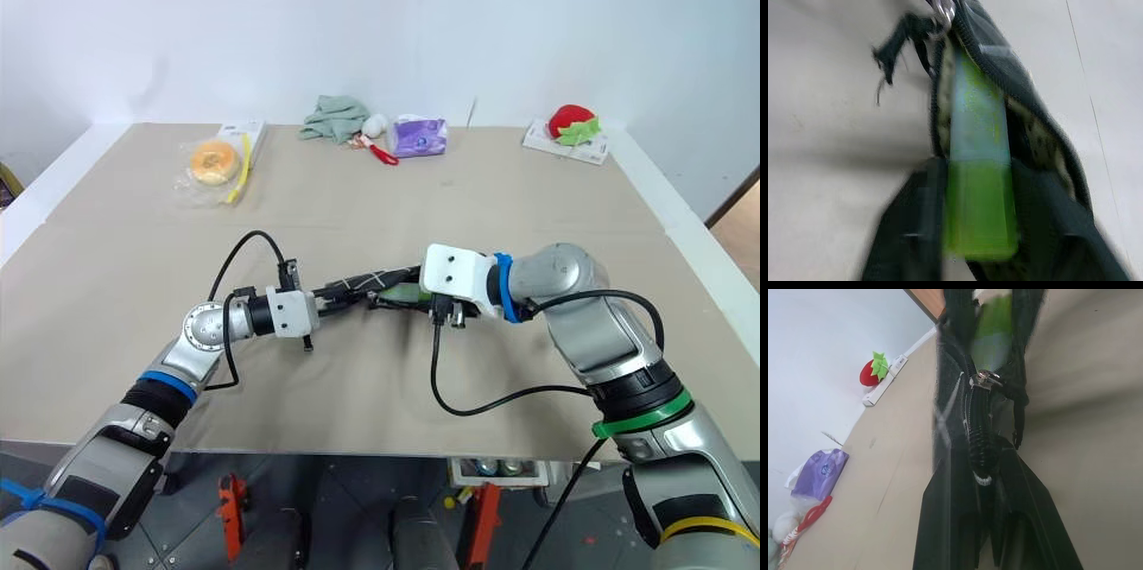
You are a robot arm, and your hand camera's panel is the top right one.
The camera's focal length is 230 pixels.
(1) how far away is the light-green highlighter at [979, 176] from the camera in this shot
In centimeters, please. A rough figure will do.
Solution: 9
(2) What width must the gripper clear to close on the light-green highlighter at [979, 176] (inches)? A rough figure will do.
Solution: 1
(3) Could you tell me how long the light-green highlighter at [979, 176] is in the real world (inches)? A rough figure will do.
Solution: 3
